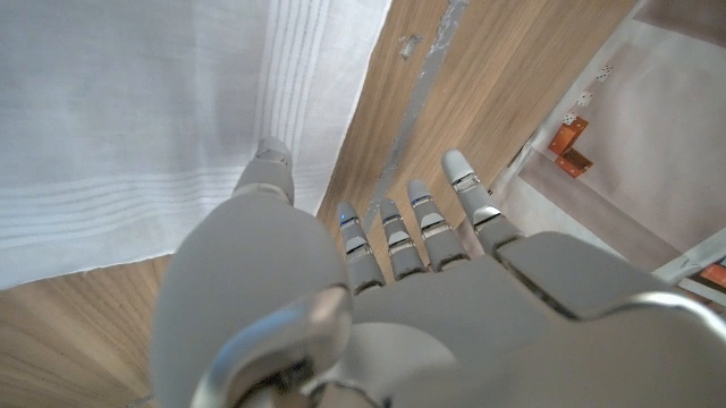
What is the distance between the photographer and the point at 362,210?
0.27m

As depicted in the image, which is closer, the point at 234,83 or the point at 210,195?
the point at 234,83

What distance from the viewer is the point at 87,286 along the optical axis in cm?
16.2

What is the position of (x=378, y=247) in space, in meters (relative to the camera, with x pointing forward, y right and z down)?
(0.353, 0.029, 0.048)

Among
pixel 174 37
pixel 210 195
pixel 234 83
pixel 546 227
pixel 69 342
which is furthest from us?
pixel 546 227

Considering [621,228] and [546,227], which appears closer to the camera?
[621,228]

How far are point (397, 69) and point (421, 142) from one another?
0.08 m

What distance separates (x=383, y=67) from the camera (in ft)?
0.53

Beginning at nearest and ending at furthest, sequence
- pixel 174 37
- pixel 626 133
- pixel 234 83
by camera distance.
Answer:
pixel 174 37 < pixel 234 83 < pixel 626 133

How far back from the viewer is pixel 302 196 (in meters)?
0.20

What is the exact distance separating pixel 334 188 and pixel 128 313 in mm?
184

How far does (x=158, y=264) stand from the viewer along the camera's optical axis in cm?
17.8

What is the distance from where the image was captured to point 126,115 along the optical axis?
0.11 m

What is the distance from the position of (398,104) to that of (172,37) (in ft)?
0.46

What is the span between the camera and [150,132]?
0.392 ft

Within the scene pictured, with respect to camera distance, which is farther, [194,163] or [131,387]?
[131,387]

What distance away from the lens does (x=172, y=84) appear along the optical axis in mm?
112

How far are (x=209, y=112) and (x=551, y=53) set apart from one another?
310 millimetres

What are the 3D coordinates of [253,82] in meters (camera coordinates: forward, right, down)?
(0.128, -0.053, -0.060)

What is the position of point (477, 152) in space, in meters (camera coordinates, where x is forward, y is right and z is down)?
(0.317, 0.150, -0.067)

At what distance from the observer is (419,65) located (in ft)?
0.57

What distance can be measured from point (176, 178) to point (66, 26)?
69mm

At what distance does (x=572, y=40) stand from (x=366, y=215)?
26.3cm
